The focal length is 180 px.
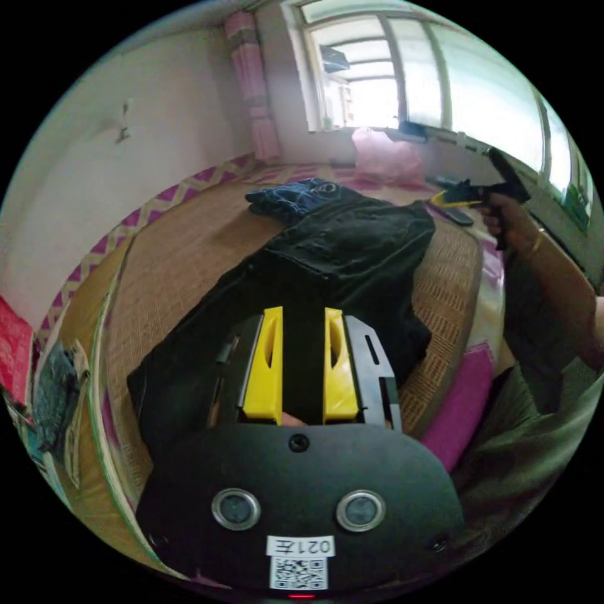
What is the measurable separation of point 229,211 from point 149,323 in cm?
63.0

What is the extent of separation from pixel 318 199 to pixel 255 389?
0.612 meters

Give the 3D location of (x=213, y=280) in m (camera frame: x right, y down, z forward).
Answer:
(-0.215, -0.063, 0.386)

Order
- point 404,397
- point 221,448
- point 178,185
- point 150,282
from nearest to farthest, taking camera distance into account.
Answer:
1. point 221,448
2. point 404,397
3. point 150,282
4. point 178,185

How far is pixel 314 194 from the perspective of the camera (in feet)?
1.794

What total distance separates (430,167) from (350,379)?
135.5 cm

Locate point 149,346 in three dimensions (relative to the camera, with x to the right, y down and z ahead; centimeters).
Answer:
(-33.3, 8.4, 29.0)

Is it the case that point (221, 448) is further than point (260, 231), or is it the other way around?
point (260, 231)

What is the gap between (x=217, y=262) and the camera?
1.437 feet

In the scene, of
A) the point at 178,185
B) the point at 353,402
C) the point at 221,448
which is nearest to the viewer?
the point at 221,448

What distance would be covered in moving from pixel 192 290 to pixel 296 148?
1.728 m

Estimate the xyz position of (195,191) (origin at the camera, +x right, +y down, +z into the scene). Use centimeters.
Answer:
(-112.4, -119.3, 140.3)

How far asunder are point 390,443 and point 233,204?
103.2cm

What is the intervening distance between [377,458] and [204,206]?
4.347 ft

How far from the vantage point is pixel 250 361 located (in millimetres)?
80

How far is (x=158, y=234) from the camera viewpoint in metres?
0.800

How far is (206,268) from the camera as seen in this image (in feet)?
1.412

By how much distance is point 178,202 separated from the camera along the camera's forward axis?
1.346 metres

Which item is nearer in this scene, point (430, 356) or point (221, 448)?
point (221, 448)

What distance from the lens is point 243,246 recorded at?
464 mm

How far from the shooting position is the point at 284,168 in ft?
4.393

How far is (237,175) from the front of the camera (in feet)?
5.116

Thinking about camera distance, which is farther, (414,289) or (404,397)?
(414,289)
